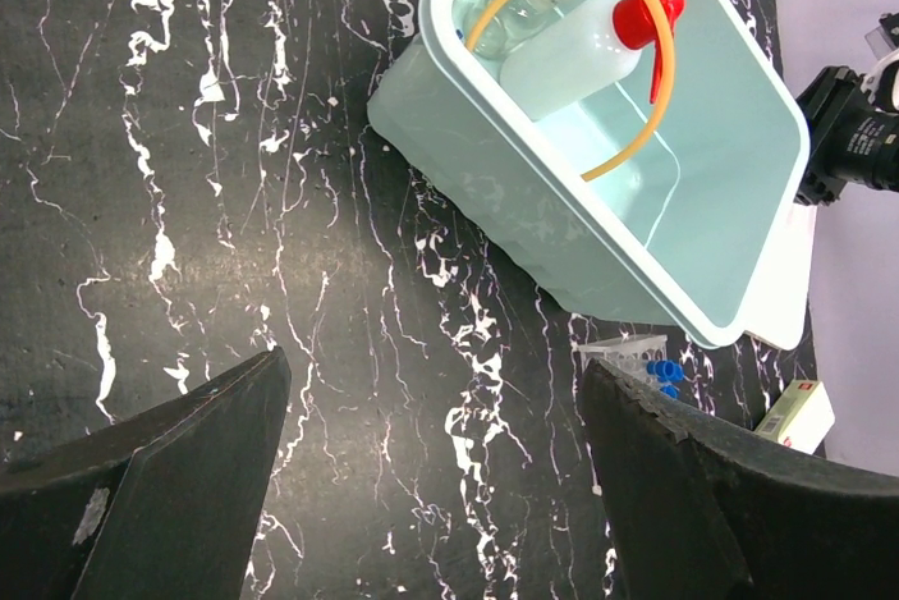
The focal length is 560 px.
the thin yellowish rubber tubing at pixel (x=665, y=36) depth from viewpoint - 33.5 cm.
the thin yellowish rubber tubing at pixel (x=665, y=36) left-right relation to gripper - Right.
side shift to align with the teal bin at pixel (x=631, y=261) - 11.6 cm right.
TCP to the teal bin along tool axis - 14.4 cm.
